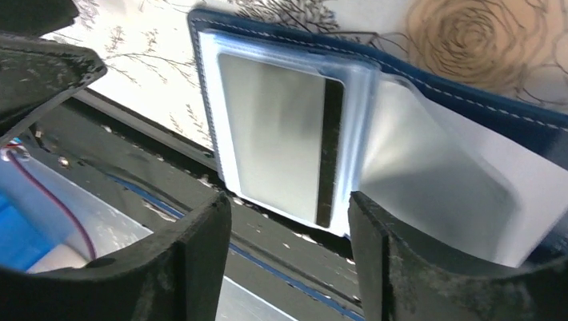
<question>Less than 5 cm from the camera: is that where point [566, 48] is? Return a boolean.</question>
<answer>False</answer>
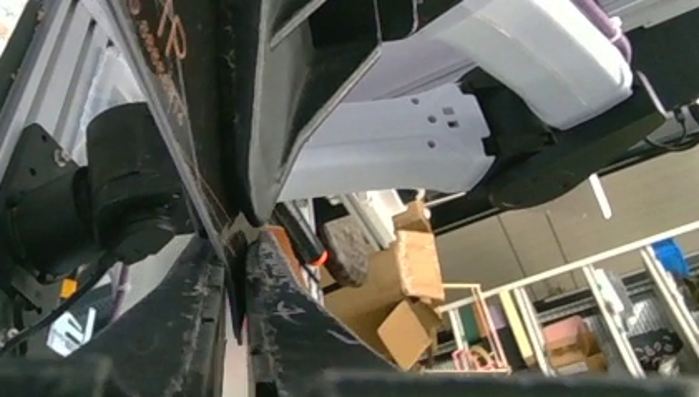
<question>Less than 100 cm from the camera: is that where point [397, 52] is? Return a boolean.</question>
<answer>True</answer>
